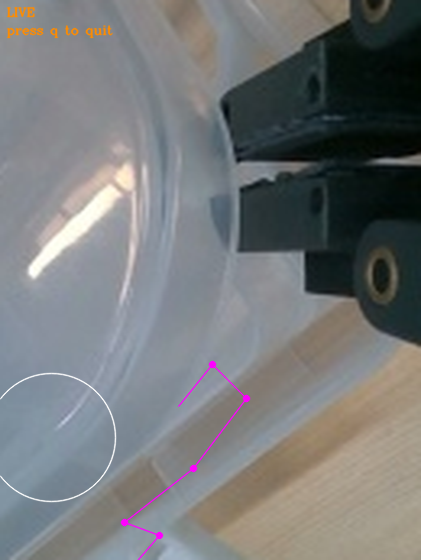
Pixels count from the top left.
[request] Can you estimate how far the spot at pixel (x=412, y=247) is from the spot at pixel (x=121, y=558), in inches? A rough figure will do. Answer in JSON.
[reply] {"answer_in": 7}
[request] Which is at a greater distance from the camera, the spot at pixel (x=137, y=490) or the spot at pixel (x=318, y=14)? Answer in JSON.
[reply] {"answer": "spot at pixel (x=318, y=14)"}
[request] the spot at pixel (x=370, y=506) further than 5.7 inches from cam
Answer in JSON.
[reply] {"answer": true}
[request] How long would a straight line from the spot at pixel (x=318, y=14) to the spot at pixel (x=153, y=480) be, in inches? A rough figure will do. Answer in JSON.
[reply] {"answer_in": 6}
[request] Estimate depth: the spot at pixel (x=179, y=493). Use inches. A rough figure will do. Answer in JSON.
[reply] {"answer_in": 7}
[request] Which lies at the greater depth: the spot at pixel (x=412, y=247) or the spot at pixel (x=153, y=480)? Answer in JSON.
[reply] {"answer": "spot at pixel (x=153, y=480)"}
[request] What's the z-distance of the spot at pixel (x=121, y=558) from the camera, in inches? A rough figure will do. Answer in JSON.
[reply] {"answer_in": 8}
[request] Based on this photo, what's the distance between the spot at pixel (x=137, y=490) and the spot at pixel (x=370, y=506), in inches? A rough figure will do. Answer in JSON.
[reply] {"answer_in": 4}
